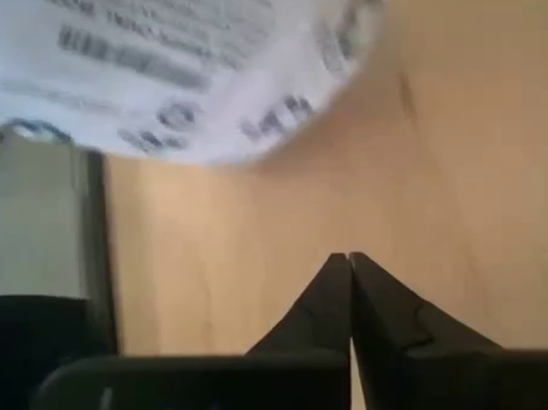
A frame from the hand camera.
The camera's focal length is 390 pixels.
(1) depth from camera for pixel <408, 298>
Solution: 0.073 m
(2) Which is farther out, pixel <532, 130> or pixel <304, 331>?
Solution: pixel <532, 130>
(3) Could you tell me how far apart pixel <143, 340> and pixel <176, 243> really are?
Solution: 0.067 m
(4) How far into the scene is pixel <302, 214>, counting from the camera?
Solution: 0.189 m
